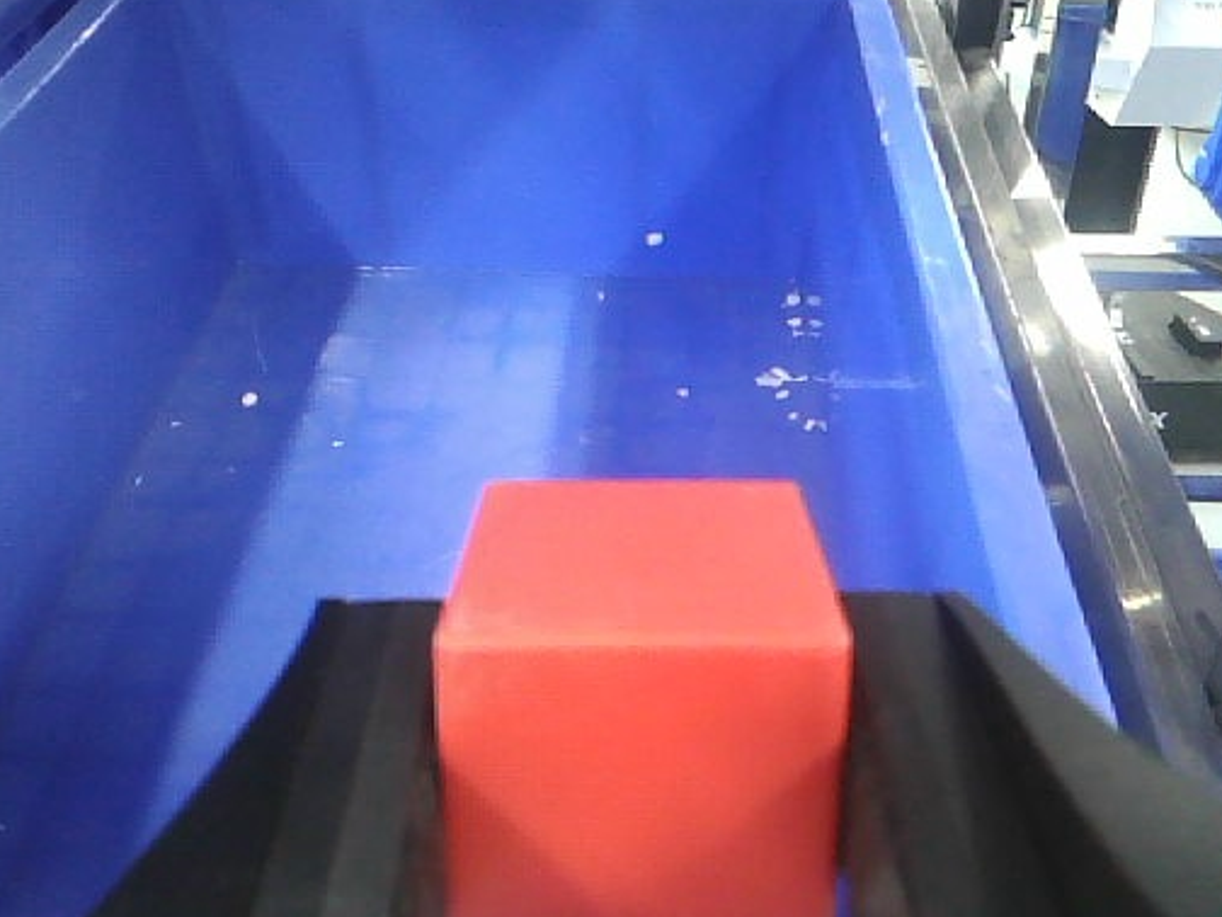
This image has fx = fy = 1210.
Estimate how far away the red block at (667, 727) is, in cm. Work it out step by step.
Actual size ≈ 3.3 cm
Edges: (440, 727), (844, 727)
Size in pixels = 844 - 440 = 404 px
Depth = focal length · actual size / size in pixels = 1210 · 3.3 / 404 = 9.9 cm
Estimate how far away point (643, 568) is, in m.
0.104
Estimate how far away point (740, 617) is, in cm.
9.8
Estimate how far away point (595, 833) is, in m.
0.100
